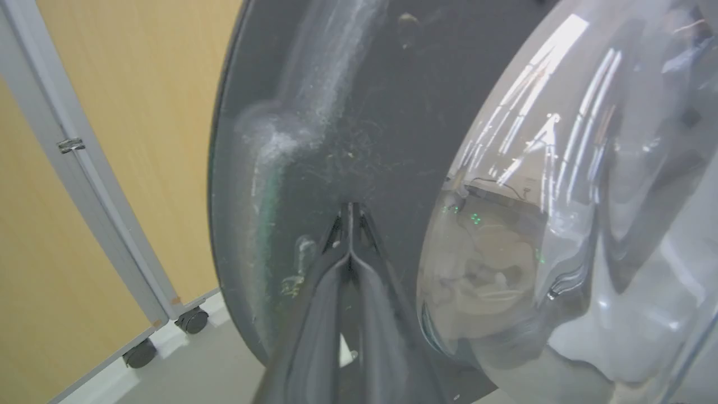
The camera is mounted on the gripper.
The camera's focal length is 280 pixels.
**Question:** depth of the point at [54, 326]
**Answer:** ~44.0 centimeters.

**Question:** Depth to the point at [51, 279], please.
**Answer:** ~42.4 centimeters.

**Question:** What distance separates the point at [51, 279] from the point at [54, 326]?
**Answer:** ~9.2 centimeters.

